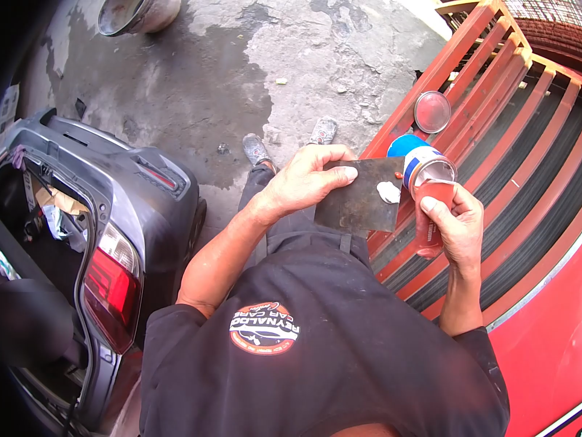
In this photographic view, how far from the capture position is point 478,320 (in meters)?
0.259

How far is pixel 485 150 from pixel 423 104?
0.501 meters

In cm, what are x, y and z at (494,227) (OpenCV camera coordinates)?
(78.0, 2.6, 60.3)

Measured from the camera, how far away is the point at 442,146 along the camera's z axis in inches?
26.54

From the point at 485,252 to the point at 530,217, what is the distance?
0.243m

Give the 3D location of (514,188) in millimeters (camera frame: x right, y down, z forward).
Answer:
(747, -116, 470)

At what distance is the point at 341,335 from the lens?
0.203m

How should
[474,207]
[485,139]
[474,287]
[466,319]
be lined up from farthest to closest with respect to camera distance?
[485,139]
[466,319]
[474,287]
[474,207]

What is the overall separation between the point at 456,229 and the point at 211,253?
1.078 feet

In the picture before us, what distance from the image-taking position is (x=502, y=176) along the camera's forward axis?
62.5 cm

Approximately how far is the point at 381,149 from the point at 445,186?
0.522m

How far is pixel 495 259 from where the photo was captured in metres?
0.503

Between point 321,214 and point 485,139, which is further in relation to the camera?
point 485,139

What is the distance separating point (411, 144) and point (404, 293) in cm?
61.2

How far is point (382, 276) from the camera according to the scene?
940mm

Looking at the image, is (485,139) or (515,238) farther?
(485,139)

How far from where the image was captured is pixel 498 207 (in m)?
0.536

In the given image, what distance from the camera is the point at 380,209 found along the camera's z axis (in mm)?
309

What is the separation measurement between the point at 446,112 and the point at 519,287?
0.667 metres

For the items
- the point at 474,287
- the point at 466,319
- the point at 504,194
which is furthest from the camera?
the point at 504,194

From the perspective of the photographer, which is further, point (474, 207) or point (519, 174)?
point (519, 174)

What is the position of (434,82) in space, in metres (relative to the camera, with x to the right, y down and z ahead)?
(0.454, -0.468, 0.535)

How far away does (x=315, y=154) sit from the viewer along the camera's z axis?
26.2 cm
